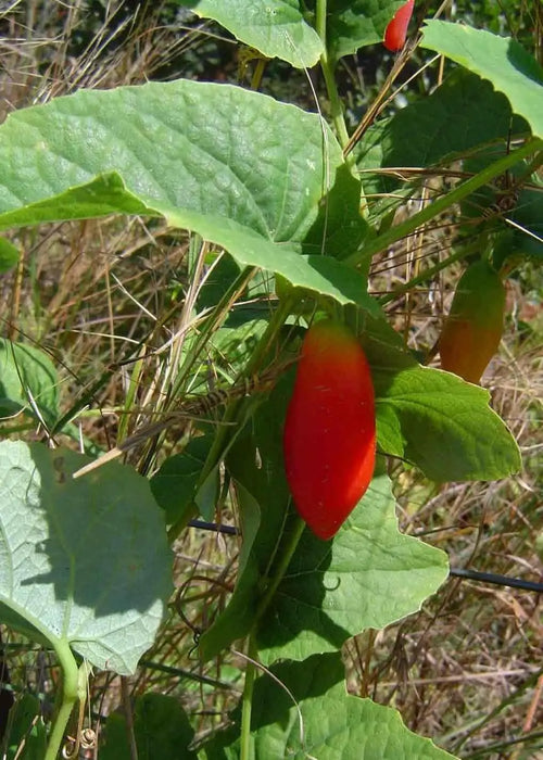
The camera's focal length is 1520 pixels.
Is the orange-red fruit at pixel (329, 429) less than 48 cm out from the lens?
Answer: Yes
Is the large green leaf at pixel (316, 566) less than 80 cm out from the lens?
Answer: Yes
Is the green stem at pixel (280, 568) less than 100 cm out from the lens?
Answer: Yes
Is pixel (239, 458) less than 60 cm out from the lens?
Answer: Yes
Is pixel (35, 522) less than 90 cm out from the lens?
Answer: Yes
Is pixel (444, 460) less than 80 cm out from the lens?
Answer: Yes
